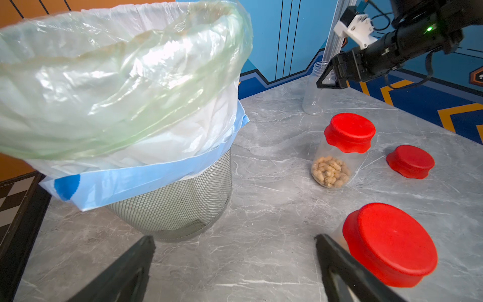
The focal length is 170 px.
To line the gripper up with the red lid at column 390, row 242, it needs to move 14.9 cm right.
The jar at column 341, row 153 sits 26.3 cm from the gripper's fingertips.
